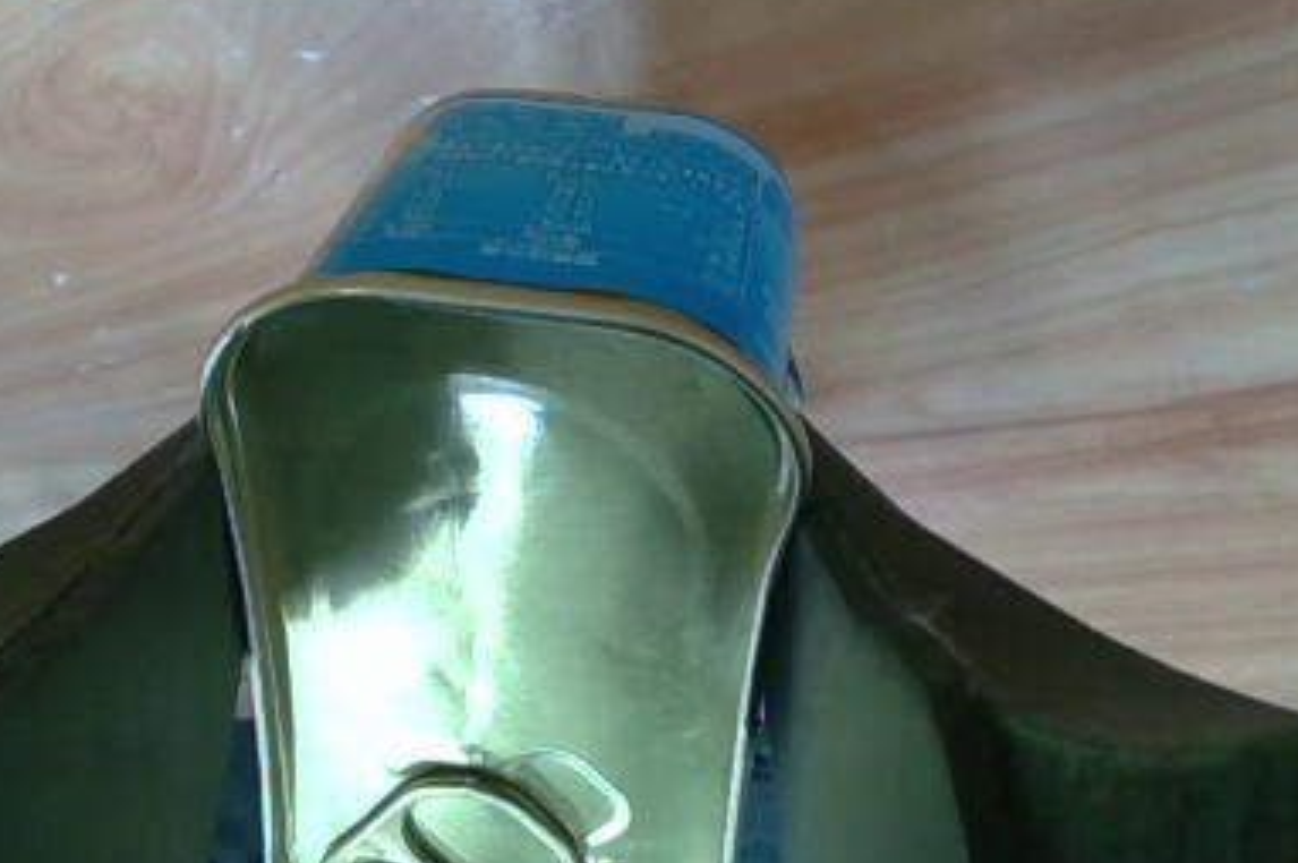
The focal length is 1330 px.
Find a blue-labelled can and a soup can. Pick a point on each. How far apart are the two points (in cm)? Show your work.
Blue-labelled can: pixel (654, 208), depth: about 11.9 cm
Soup can: pixel (511, 439), depth: about 11.7 cm
Offset across the image: about 2.4 cm
Depth offset = 11.9 - 11.7 = 0.2 cm
Distance = sqrt(offset across the image^2 + depth offset^2) = sqrt(2.4^2 + 0.2^2) = 2.4 cm
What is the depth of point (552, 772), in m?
0.14
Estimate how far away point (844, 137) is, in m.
0.18
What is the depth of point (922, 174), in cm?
17.8
